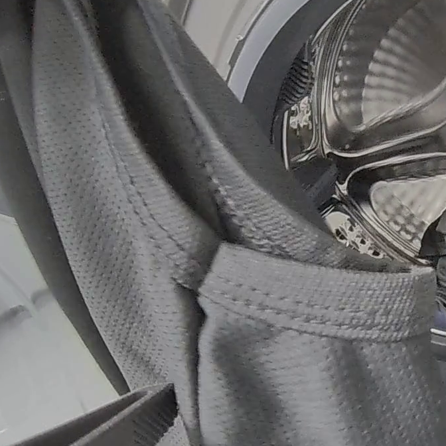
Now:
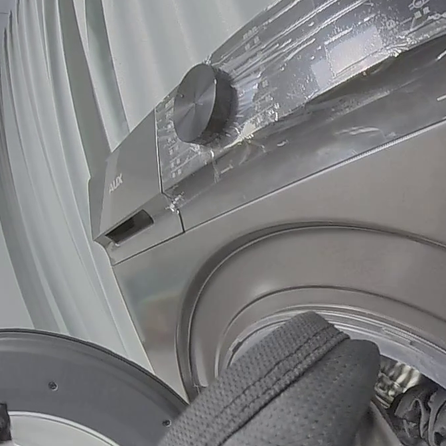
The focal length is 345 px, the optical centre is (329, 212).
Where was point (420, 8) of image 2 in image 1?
out of view
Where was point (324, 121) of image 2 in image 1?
out of view
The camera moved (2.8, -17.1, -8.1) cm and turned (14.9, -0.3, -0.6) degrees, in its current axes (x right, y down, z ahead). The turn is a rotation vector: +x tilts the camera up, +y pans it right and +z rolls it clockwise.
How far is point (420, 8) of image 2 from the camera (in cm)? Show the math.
Match in image 1: out of view, so can't triangulate
Depth by eye ≈ 15.5 cm
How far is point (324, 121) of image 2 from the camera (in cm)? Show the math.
Match in image 1: out of view, so can't triangulate
Depth by eye ≈ 20.0 cm
